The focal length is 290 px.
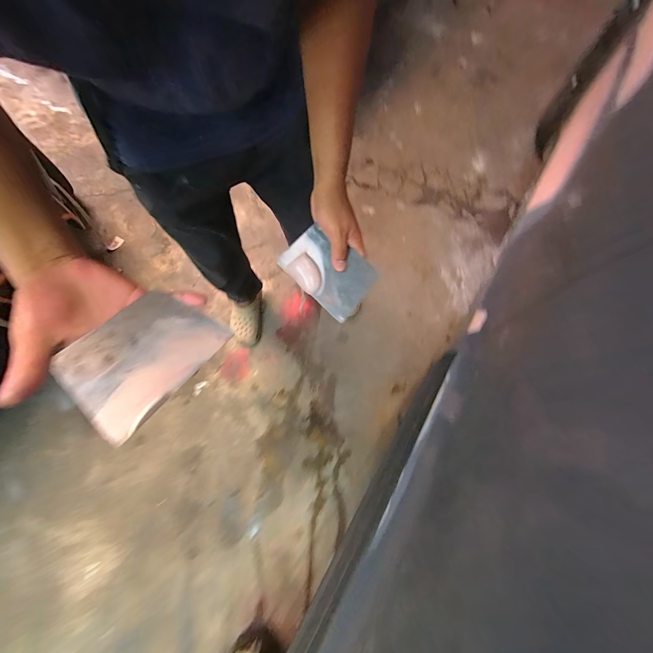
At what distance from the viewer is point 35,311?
0.261m

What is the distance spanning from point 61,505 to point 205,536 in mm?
504

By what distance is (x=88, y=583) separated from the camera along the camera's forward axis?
0.931 m

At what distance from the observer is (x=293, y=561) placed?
981 mm

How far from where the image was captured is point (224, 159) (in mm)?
538

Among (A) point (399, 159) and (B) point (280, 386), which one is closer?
(B) point (280, 386)

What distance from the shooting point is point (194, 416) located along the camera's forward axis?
1.138 metres

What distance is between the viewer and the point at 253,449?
109.9 centimetres

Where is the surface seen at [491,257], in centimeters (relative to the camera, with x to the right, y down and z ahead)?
(78.3, -32.7, 137.4)

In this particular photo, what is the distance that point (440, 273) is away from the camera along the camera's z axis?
1372 mm

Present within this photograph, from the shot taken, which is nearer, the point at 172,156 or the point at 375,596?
the point at 172,156

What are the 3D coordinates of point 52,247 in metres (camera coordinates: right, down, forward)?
(-0.279, -0.080, 0.295)

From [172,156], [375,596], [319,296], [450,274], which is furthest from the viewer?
[450,274]

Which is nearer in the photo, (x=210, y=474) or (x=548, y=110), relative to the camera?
(x=210, y=474)

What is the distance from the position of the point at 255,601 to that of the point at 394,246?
1.492m

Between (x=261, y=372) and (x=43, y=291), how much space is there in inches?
36.83

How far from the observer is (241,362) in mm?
1193

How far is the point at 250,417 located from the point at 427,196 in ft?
4.603

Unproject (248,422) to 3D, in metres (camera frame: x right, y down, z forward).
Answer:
(-0.303, 0.375, 1.128)

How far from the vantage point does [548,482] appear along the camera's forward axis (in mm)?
605

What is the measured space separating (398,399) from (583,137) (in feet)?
3.217

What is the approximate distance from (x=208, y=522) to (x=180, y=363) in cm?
100.0

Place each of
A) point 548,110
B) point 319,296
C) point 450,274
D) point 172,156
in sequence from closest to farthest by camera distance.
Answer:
point 319,296, point 172,156, point 450,274, point 548,110
